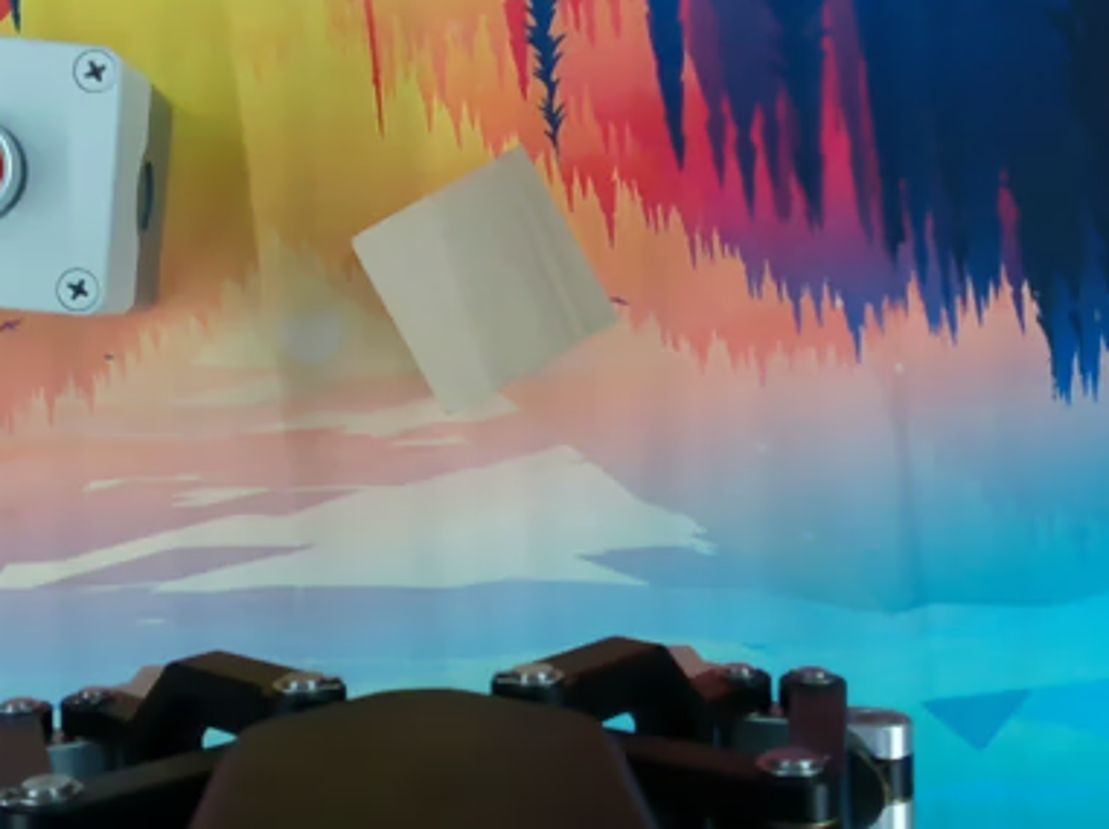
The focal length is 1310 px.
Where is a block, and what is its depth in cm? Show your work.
Pixel: (496, 301)
Edges: (436, 194), (536, 371)
Size in pixels = sqrt((536 - 436)**2 + (371 - 194)**2) = 203 px
Physical size ~ 6.0 cm
Distance from the camera = focal length * physical size / size in pixels = 1310 * 6.0 / 203 = 38.7 cm
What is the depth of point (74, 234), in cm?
35.7
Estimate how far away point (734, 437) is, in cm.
44.5
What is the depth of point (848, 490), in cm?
44.6
